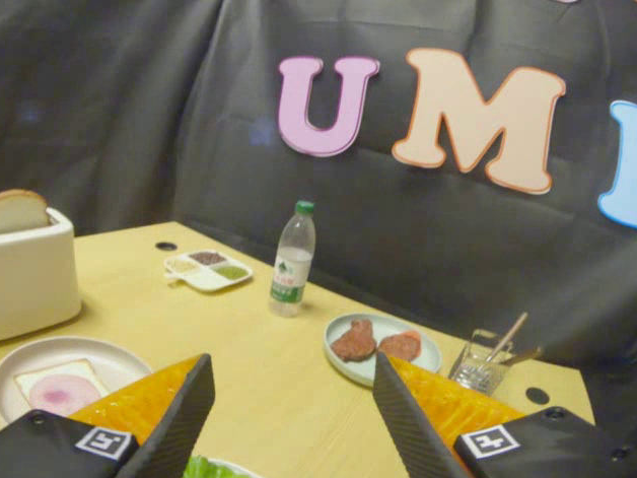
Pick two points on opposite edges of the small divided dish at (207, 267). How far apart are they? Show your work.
Actual size ≈ 18.1 cm
Edges: (166, 271), (252, 271)
Size in pixels = 252 - 166 = 86 px
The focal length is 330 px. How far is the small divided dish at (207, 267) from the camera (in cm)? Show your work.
Distance from the camera = focal length * actual size / size in pixels = 330 * 18.1 / 86 = 69.5 cm
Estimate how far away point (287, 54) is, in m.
0.812
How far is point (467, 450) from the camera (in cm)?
6.1
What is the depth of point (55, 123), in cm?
68.3
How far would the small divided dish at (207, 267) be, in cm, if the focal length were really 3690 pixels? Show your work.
Distance from the camera = focal length * actual size / size in pixels = 3690 * 18.1 / 86 = 776.6 cm
